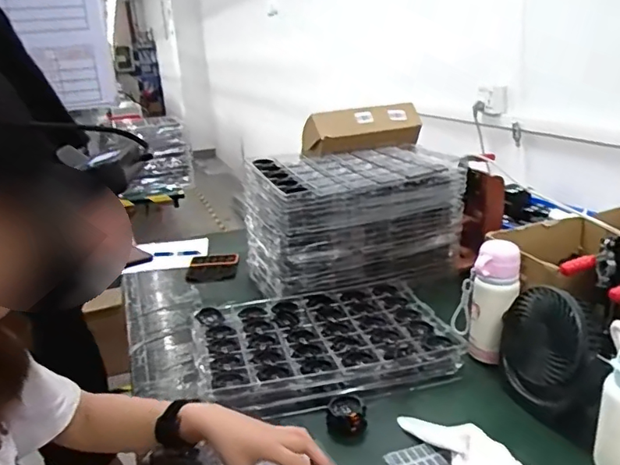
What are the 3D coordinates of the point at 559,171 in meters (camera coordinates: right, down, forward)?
(0.739, -0.181, 1.601)

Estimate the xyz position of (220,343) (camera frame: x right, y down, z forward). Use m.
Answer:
(-0.161, 0.199, 0.970)

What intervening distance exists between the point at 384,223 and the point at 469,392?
0.41m

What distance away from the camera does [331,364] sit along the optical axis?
890mm

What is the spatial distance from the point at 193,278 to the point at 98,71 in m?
1.31

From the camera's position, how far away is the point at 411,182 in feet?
3.82

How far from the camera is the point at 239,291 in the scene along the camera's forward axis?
4.281 feet

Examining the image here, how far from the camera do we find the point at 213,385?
2.755 feet

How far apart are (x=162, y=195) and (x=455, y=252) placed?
1541mm

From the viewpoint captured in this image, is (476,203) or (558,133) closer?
(476,203)

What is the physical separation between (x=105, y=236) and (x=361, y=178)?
709 mm

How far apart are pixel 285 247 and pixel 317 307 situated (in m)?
0.14

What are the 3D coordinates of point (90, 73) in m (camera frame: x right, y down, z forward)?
(-0.874, -0.633, 2.155)

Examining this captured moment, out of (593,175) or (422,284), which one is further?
(593,175)

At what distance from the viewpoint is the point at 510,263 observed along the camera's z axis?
0.88 m

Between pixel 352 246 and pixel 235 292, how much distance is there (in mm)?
320

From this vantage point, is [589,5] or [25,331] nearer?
[25,331]

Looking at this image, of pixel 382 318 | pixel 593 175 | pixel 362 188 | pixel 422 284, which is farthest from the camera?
pixel 593 175

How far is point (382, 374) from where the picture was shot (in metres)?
0.87

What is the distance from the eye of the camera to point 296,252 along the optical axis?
1.12m

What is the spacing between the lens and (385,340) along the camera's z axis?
0.94m

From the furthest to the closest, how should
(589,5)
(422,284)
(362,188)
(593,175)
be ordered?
1. (593,175)
2. (589,5)
3. (422,284)
4. (362,188)

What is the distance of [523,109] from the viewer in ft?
5.38
